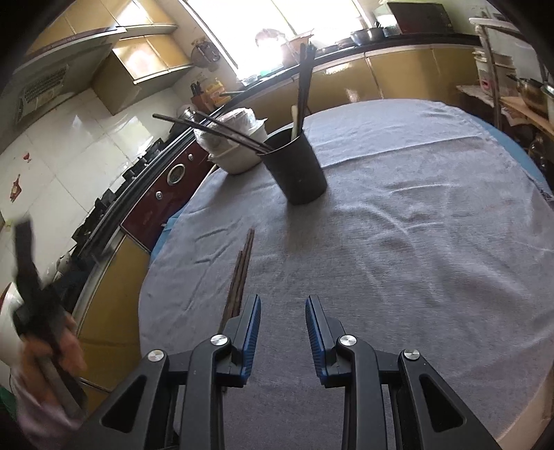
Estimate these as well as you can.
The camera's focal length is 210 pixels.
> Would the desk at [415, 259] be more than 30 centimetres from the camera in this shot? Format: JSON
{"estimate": false}
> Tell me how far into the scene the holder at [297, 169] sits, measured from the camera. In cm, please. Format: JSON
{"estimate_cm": 28.9}
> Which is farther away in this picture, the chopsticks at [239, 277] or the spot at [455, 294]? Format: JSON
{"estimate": "chopsticks at [239, 277]"}
